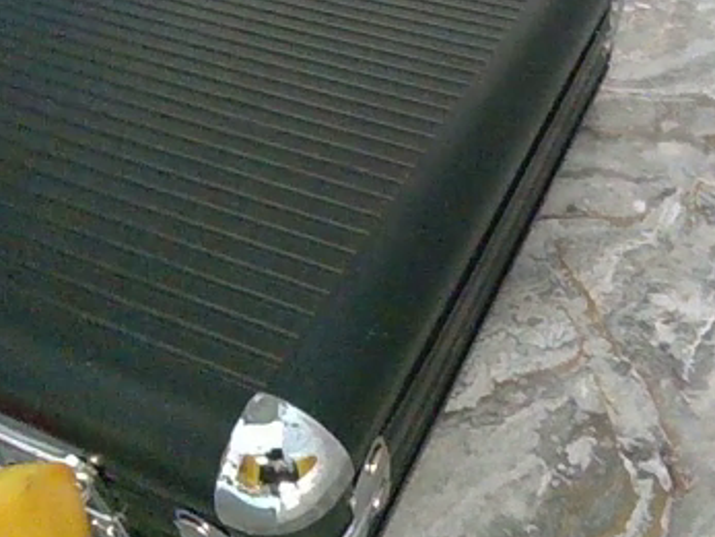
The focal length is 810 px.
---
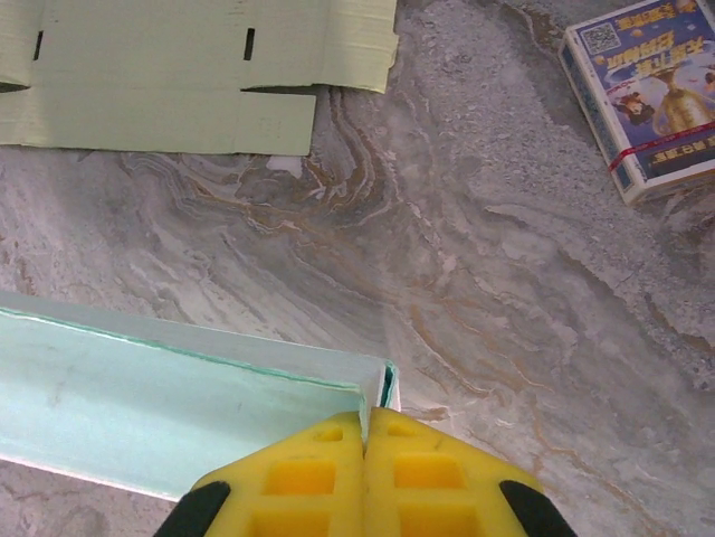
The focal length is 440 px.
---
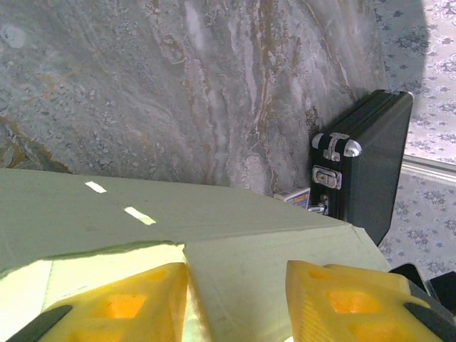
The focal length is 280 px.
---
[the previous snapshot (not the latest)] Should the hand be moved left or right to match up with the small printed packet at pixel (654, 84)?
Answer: right
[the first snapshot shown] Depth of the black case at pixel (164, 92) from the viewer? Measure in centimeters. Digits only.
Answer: 17.8
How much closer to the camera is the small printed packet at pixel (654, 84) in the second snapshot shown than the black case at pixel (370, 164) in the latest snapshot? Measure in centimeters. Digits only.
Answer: 18.3
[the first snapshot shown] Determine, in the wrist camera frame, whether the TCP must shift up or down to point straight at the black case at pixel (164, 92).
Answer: up
